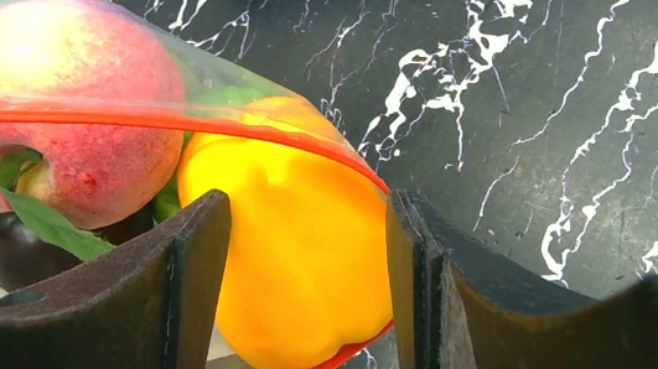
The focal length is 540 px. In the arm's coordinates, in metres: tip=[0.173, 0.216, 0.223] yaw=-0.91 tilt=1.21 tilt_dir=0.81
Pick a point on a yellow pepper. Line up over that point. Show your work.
Yellow pepper: at (294, 256)
Going straight down, the gripper lands at: (312, 202)
Error right in the image ≈ -0.007 m
Error up in the image ≈ -0.014 m
Image right, in the arm's axes = (cos(yaw), sin(yaw)) = (cos(-0.91), sin(-0.91)) = (0.614, -0.790)
Image up, in the arm's axes = (-sin(yaw), cos(yaw)) = (0.790, 0.614)
Move = error right · image right + error up · image up = -0.007 · (0.614, -0.790) + (-0.014) · (0.790, 0.614) = (-0.015, -0.003) m
Target = tip + move = (0.173, 0.216) + (-0.015, -0.003) = (0.158, 0.213) m
Length of the move = √((-0.015)² + (-0.003)²) = 0.015 m
Lined up before the move (within 0.02 m)? 0.015 < 0.02, so yes
